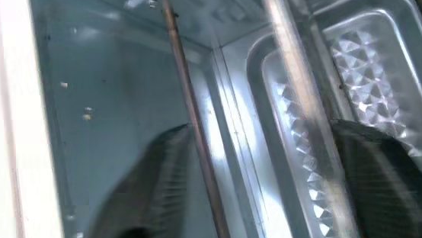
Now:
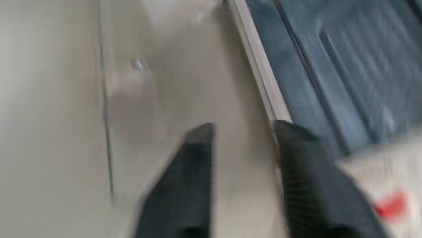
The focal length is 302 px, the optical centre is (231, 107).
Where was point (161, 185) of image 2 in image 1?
on the gripper
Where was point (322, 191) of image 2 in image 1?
on the gripper
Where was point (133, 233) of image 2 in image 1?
on the gripper
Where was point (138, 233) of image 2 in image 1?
on the gripper
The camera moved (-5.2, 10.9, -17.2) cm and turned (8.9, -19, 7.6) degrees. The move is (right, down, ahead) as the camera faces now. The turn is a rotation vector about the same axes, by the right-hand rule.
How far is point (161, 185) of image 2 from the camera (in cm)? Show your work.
Match in image 1: it moves with the camera, so can't triangulate
Depth ≈ 6.8 cm
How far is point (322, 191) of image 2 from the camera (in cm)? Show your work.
Match in image 1: it moves with the camera, so can't triangulate
Depth ≈ 6.3 cm
